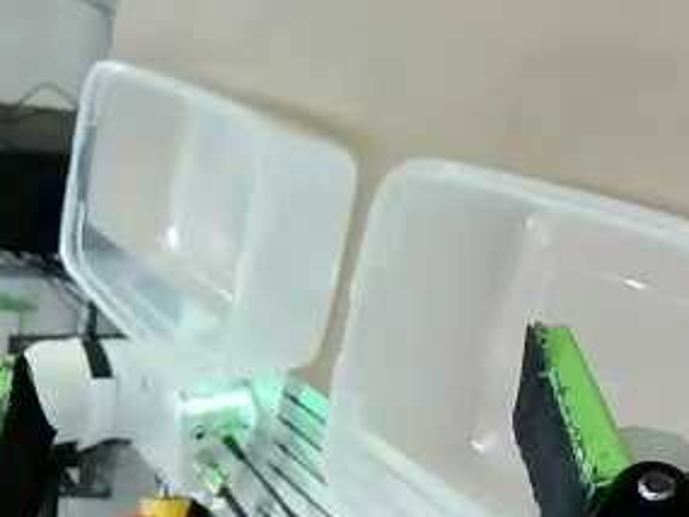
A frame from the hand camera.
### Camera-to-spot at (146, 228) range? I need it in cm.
90

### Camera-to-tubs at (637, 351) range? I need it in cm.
46

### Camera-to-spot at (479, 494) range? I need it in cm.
54

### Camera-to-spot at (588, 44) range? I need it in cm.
48

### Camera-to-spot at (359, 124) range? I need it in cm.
64

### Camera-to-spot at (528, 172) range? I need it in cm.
52

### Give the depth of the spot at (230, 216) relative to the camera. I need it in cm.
77

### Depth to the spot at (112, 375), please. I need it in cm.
90

